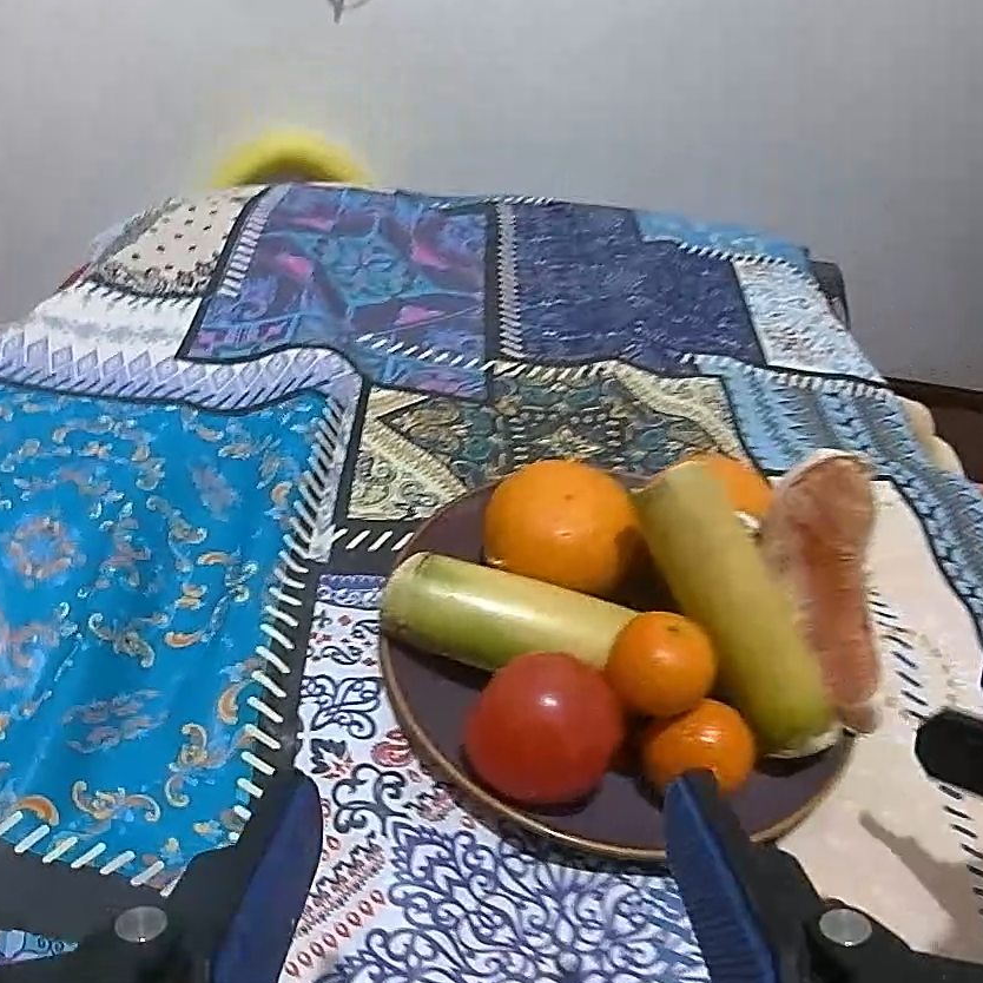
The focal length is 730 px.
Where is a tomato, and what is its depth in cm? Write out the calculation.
Location: (543, 734)
Edges: (505, 797), (585, 664)
Span in the image = sqrt((585 - 505)^2 + (797 - 664)^2) = 155 px
Physical span: about 4.7 cm
Distance = focal length * physical span / span in the image = 730 * 4.7 / 155 = 22.1 cm
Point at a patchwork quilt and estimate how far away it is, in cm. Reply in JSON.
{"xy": [33, 654], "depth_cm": 23.0}
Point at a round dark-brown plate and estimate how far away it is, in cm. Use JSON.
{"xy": [433, 692], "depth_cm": 25.0}
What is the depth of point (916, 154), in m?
1.244
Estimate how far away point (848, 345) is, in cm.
52.3
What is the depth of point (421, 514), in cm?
32.8
